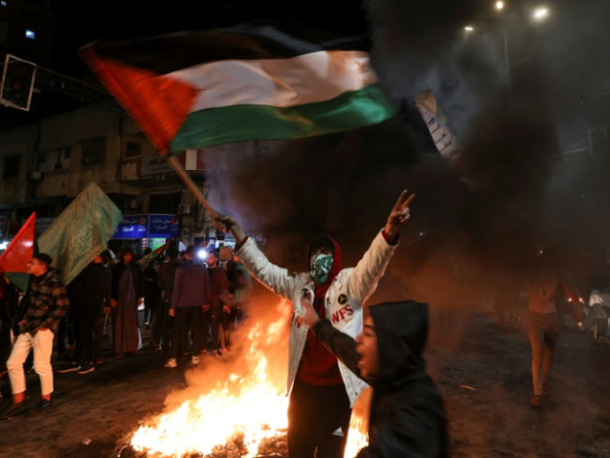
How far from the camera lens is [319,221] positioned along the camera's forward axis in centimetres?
670

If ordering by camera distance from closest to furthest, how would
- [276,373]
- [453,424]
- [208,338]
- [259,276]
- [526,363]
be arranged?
[259,276]
[453,424]
[276,373]
[526,363]
[208,338]

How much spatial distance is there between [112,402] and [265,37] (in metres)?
4.72

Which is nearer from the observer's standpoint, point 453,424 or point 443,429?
point 443,429

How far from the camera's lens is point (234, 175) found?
26.9 feet

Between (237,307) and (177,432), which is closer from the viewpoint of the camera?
(177,432)

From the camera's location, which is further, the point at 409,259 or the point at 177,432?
the point at 409,259

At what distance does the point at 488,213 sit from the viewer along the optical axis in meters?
7.59

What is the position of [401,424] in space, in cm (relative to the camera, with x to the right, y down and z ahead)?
(33, 68, 137)

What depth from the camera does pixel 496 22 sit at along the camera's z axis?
7.76 m

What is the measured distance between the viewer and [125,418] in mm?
4457

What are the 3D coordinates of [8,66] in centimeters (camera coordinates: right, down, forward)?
(-637, -348, 820)

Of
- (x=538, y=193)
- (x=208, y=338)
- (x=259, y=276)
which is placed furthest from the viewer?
(x=208, y=338)

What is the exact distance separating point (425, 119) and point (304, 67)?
453cm

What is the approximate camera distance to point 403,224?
2405 millimetres

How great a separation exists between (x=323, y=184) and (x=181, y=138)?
4.02m

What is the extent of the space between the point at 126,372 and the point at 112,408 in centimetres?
175

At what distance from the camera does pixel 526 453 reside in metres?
3.70

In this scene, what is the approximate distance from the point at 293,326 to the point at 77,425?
3216mm

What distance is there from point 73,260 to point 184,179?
4.02 meters

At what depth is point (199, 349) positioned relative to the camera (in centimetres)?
708

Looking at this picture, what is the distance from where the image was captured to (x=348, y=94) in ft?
10.9

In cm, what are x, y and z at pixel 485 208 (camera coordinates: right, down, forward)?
(346, -39, 759)
